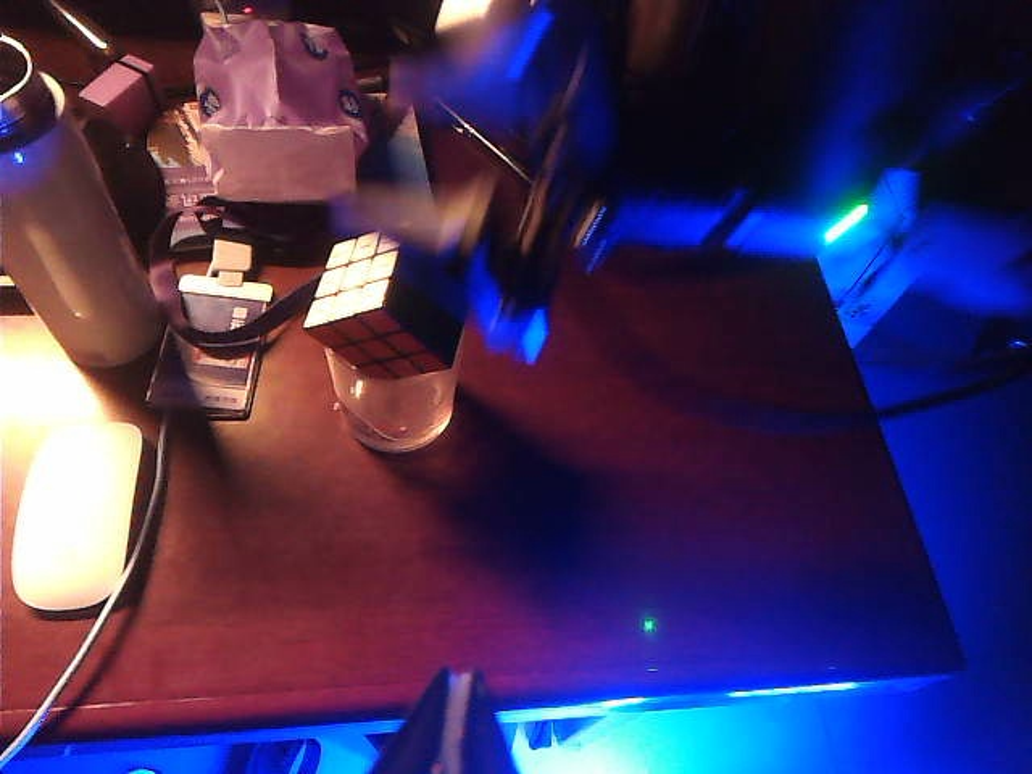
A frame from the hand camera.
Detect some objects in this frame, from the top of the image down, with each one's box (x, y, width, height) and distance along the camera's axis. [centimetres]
pink paper bag: [194, 19, 174, 183], 49.1 cm
metal tumbler bottle: [0, 34, 161, 332], 38.7 cm
pink small box: [79, 55, 84, 82], 55.8 cm
rubik's cube: [303, 232, 161, 145], 35.5 cm
id card badge holder: [147, 274, 126, 145], 47.8 cm
clear glass cup: [326, 348, 132, 105], 43.2 cm
white computer mouse: [11, 422, 131, 189], 40.9 cm

